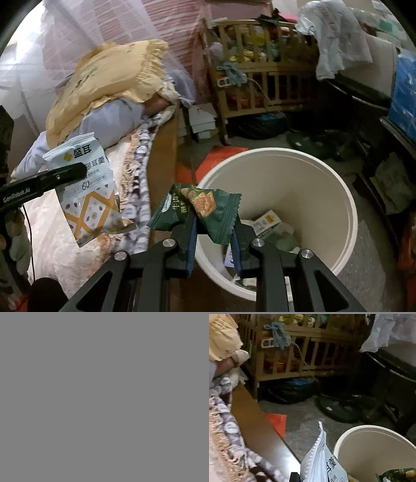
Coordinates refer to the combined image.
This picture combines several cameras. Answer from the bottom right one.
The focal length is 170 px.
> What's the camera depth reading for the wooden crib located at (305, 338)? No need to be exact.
1.01 meters.
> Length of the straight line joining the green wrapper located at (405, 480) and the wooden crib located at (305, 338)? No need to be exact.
0.97 meters.
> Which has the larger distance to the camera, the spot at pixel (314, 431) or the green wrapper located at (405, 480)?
The spot at pixel (314, 431).
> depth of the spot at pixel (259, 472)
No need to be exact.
0.23 meters.
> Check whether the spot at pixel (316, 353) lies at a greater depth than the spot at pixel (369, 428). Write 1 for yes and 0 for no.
1
